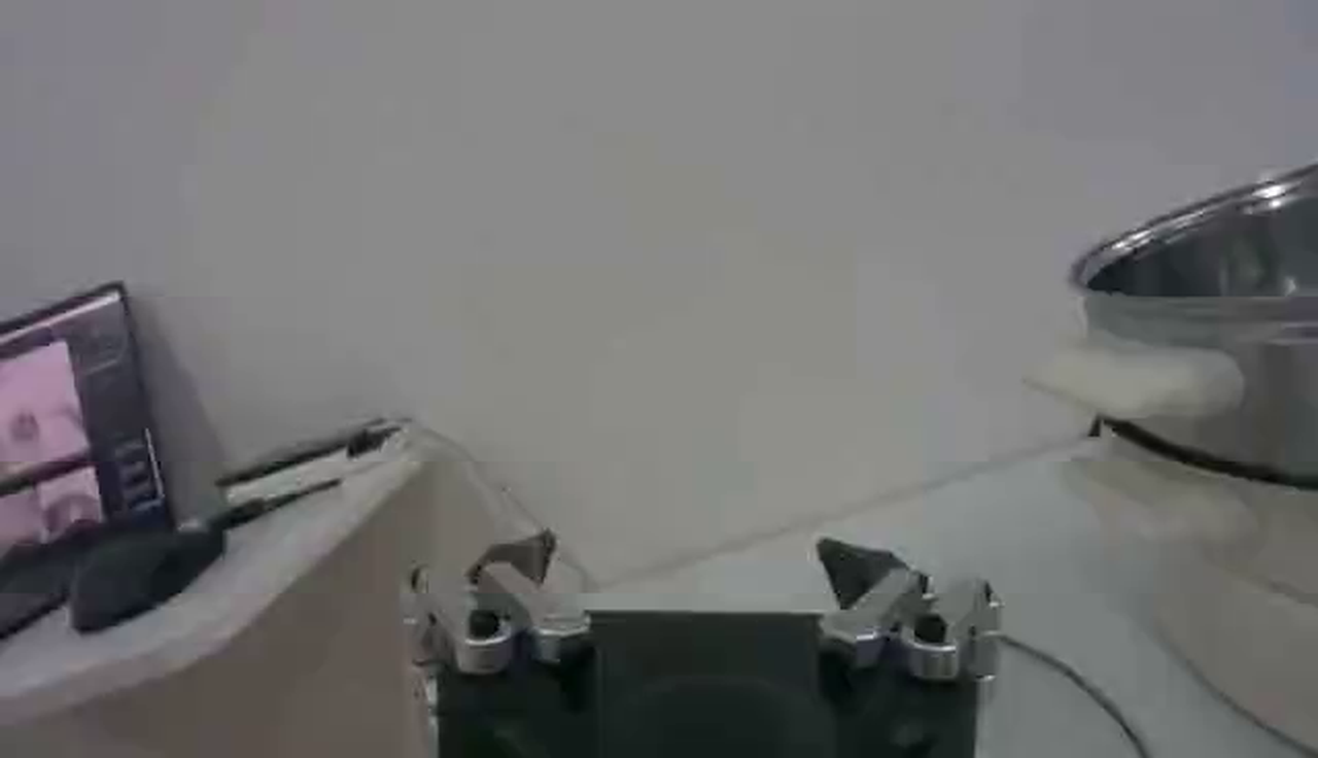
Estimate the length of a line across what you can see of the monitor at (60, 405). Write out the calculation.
Actual span ≈ 22.4 cm
Endpoints: (42, 309), (84, 528)
Span in the image = √((84 - 42)² + (528 - 309)²) = 223 px
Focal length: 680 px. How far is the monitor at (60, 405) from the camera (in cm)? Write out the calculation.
Distance from the camera = focal length × actual span / span in the image = 680 × 22.4 / 223 = 68.3 cm
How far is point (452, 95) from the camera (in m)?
0.613
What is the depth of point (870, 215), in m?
0.606
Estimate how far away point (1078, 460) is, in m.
0.356
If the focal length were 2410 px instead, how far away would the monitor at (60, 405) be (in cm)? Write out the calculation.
Distance from the camera = focal length × actual span / span in the image = 2410 × 22.4 / 223 = 242.1 cm
